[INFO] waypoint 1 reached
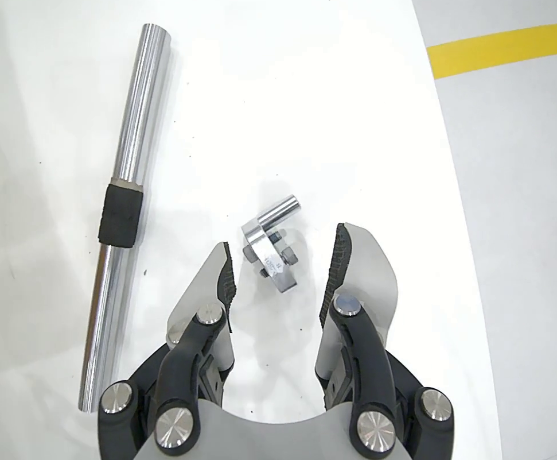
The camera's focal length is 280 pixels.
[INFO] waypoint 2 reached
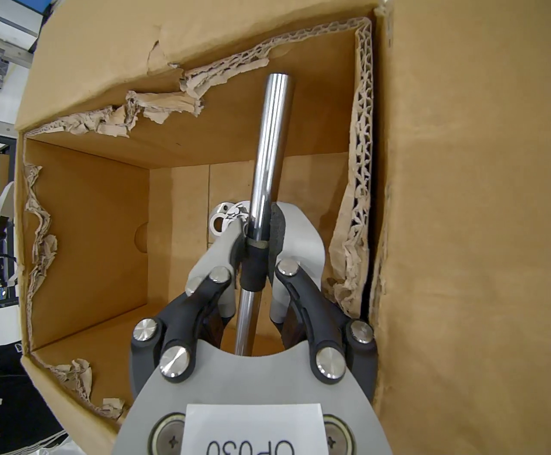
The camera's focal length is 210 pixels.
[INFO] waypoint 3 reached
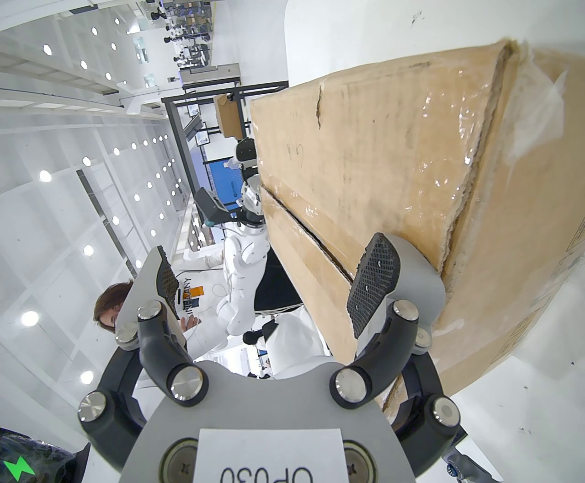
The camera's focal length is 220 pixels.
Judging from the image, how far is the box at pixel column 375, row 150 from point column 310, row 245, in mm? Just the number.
105

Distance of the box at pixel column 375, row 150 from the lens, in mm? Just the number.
90

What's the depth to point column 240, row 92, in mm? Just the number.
1201

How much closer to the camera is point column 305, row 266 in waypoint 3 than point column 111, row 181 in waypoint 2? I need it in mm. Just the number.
71

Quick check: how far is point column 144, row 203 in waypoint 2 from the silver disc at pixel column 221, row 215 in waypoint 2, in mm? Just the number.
154

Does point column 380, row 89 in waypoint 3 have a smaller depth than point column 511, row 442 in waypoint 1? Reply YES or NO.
YES

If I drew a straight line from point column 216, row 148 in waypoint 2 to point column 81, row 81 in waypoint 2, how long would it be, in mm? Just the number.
124

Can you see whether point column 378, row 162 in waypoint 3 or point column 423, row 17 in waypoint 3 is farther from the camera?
point column 423, row 17 in waypoint 3

